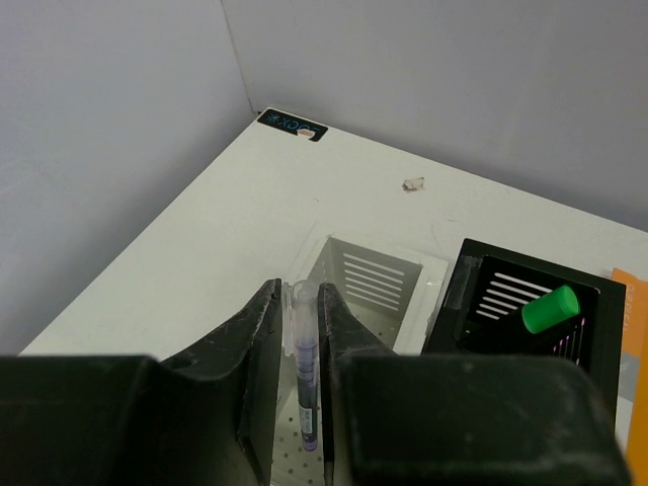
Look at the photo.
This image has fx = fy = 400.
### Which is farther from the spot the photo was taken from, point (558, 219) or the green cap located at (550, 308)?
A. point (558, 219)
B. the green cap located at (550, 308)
A

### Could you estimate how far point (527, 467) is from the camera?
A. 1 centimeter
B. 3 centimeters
B

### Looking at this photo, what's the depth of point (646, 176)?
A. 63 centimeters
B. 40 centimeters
B

